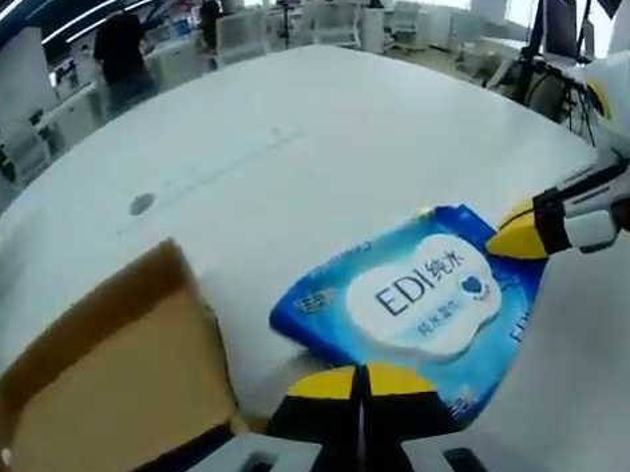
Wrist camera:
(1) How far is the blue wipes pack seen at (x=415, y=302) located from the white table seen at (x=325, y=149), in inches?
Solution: I get 9.8 inches.
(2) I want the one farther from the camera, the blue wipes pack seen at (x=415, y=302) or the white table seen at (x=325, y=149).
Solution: The white table is further away.
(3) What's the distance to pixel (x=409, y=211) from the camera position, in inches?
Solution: That's 10.1 inches.
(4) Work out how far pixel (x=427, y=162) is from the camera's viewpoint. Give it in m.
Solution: Close to 0.309 meters.
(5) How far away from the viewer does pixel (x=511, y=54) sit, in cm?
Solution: Looks like 128.3 centimeters.
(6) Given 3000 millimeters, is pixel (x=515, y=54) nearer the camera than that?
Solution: yes
